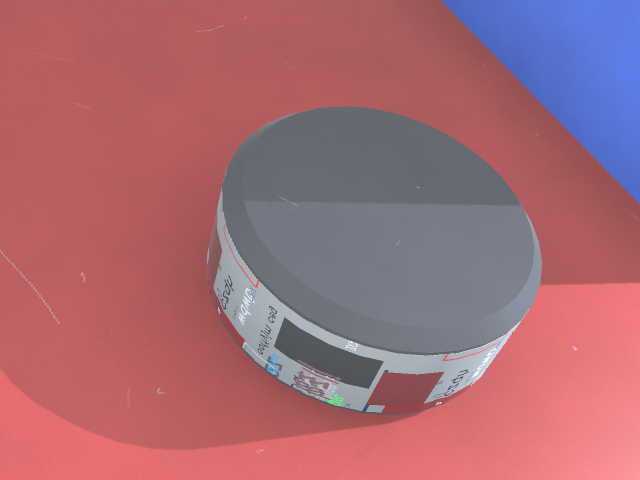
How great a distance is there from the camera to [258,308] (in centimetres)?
18.1

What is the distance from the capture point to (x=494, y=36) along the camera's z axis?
0.331 meters

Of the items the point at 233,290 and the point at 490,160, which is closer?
the point at 233,290

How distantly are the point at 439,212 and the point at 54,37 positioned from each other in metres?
0.151

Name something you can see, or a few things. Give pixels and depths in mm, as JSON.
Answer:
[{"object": "can", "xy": [369, 259], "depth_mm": 182}]

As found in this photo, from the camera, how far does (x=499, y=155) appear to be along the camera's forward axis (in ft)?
0.933

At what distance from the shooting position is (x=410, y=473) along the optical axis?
0.614ft

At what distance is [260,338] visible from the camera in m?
0.186

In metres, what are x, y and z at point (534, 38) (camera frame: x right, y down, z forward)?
(0.086, -0.081, 0.312)

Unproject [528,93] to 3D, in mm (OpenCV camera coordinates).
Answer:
(85, -60, 319)

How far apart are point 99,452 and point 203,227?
0.074 m

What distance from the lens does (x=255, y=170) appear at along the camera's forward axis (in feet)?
0.634

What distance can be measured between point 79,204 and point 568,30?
7.61 inches

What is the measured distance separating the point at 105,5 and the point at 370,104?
0.340 ft

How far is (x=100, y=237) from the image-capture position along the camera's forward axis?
0.212 meters

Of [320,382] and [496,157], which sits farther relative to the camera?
[496,157]

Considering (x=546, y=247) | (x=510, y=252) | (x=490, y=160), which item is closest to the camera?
(x=510, y=252)

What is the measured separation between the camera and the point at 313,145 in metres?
0.206
